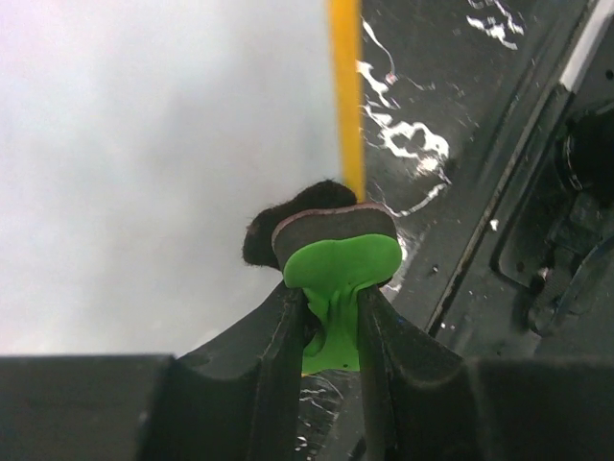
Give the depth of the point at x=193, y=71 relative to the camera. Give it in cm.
24.8cm
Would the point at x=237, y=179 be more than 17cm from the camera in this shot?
yes
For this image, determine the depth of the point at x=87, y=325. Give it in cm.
24.3cm
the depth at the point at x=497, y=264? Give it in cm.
25.2cm
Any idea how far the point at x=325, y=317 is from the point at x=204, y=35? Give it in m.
0.196m
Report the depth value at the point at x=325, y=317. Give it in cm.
13.1cm
